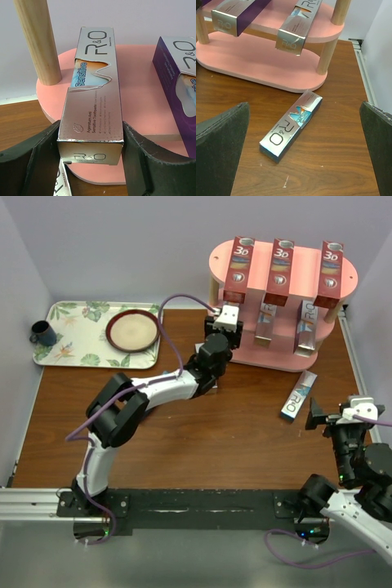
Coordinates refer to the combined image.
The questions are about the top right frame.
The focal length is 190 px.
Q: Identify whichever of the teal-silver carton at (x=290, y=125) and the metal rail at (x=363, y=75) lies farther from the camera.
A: The metal rail, I'd say.
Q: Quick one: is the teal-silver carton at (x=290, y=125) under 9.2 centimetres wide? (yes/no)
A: Yes
